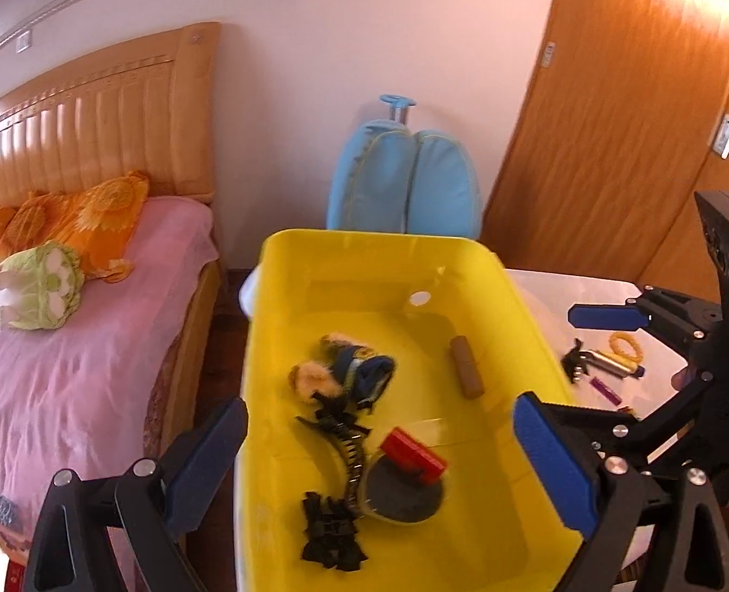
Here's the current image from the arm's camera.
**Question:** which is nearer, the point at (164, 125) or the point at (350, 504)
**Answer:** the point at (350, 504)

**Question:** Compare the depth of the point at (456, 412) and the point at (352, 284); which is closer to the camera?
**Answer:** the point at (456, 412)

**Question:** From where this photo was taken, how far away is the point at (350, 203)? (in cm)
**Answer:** ~79.1cm

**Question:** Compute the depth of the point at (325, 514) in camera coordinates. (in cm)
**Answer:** ~21.6cm

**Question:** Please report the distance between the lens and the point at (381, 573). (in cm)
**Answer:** ~19.9cm

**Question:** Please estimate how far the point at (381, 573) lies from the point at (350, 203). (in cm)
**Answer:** ~74.4cm

